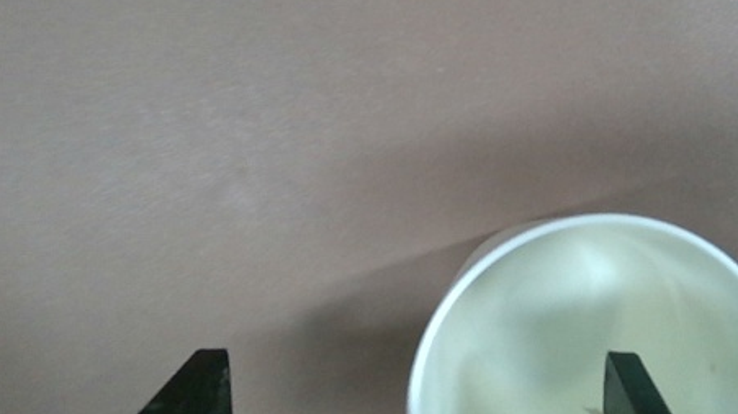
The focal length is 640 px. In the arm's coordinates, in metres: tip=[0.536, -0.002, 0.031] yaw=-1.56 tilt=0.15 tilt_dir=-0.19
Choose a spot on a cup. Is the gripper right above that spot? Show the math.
Cup: pixel (550, 387)
Spot straight below the gripper: (417, 385)
Error right in the picture ≈ 0.041 m
Error up in the picture ≈ -0.012 m
Picture right, in the arm's axes = (cos(yaw), sin(yaw)) = (cos(-1.56), sin(-1.56)) = (0.011, -1.000)
Picture up, in the arm's axes = (-sin(yaw), cos(yaw)) = (1.000, 0.011)
Move = error right * picture right + error up * picture up = 0.041 * (0.011, -1.000) + (-0.012) * (1.000, 0.011) = (-0.012, -0.041) m
Target = tip + move = (0.536, -0.002) + (-0.012, -0.041) = (0.524, -0.043) m
Distance to move = sqrt((-0.012)^2 + (-0.041)^2) = 0.043 m
Lined up (within 0.02 m)? 0.043 >= 0.02, so no
